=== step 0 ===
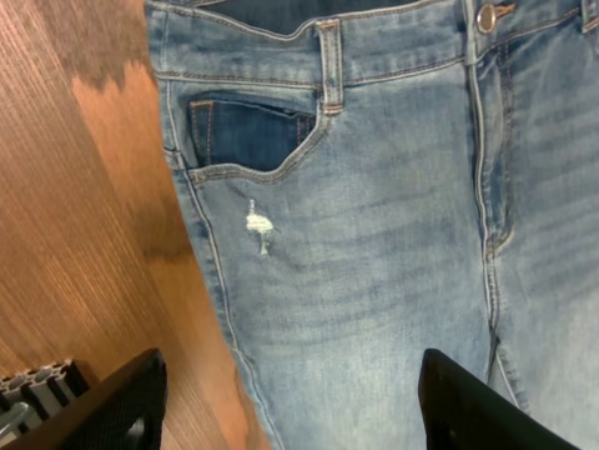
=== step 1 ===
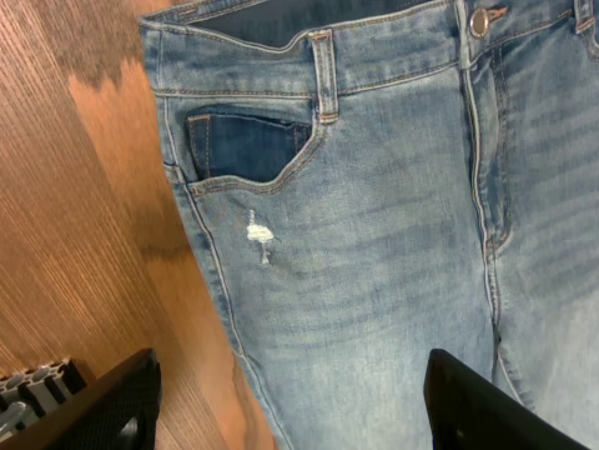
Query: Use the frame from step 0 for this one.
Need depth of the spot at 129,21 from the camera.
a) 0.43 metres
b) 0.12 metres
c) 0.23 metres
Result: c
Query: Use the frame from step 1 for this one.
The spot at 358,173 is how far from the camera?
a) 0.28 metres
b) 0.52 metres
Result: a
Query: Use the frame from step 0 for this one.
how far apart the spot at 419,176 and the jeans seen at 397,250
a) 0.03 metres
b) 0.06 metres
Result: b
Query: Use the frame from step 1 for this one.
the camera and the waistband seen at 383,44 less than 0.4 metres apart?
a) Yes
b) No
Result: a
